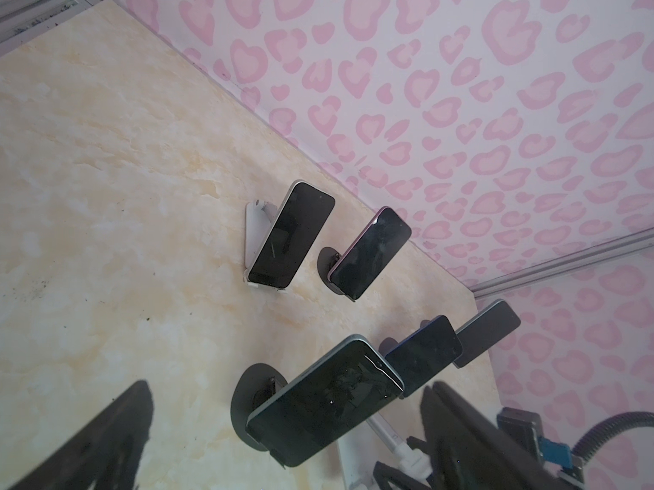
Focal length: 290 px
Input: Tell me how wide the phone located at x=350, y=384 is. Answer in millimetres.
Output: 71mm
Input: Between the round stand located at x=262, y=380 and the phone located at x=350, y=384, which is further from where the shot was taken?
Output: The round stand
